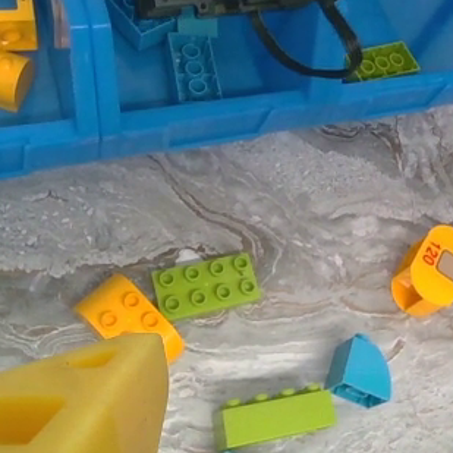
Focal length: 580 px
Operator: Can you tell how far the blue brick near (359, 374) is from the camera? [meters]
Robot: About 0.34 m from the camera.
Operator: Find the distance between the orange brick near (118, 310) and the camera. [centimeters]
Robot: I'd say 33 cm.
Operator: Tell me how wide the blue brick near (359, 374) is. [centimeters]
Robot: I'd estimate 4 cm.
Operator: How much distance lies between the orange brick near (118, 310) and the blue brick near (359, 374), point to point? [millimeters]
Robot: I get 146 mm.
